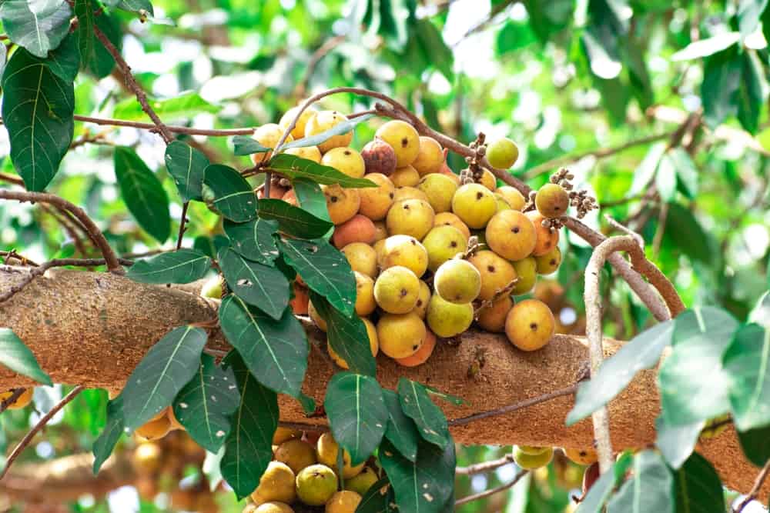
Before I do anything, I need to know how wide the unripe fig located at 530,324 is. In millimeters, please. Roughly 36 mm.
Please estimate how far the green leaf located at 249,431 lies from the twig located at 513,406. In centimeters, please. About 18.9 cm.
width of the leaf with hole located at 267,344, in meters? Around 0.042 m across.
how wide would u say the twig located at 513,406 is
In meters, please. Somewhere near 0.004 m.
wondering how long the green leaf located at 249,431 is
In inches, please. Somewhere around 3.5 in.
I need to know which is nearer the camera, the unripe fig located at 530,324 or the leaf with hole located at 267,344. The leaf with hole is closer.
